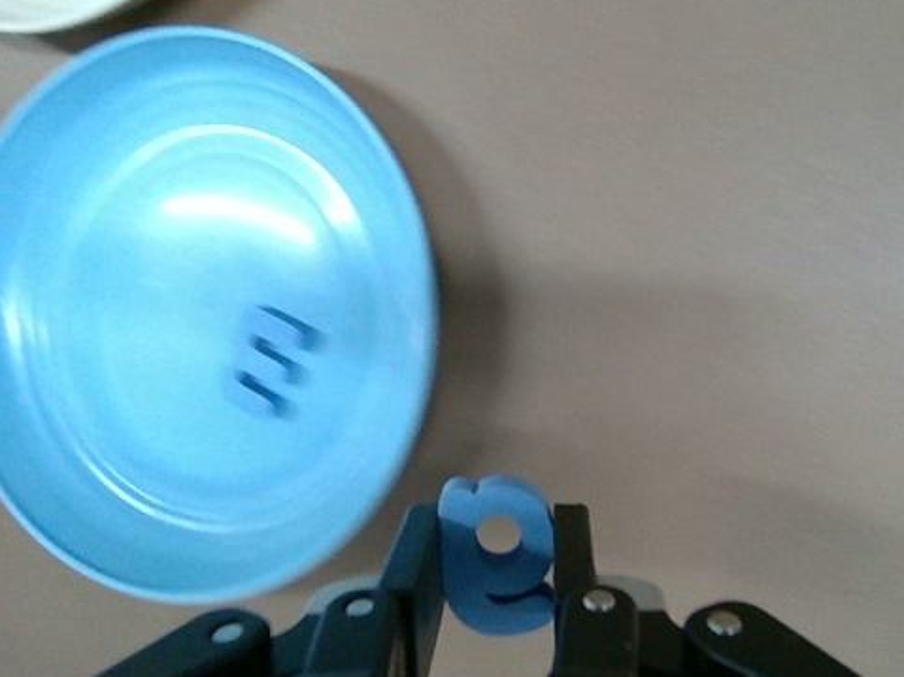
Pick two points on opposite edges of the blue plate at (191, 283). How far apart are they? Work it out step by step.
Actual size ≈ 20.0 cm
Edge pixels: (176, 30), (203, 602)
Size in pixels = √((203 − 176)² + (602 − 30)²) = 573 px
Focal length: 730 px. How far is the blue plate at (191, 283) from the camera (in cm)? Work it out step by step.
Depth = focal length × actual size ÷ size in pixels = 730 × 20.0 ÷ 573 = 25.5 cm
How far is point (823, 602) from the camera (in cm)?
22.9
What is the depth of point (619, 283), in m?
0.247
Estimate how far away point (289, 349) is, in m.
0.268
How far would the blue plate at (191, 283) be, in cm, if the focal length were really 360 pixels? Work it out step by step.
Depth = focal length × actual size ÷ size in pixels = 360 × 20.0 ÷ 573 = 12.6 cm
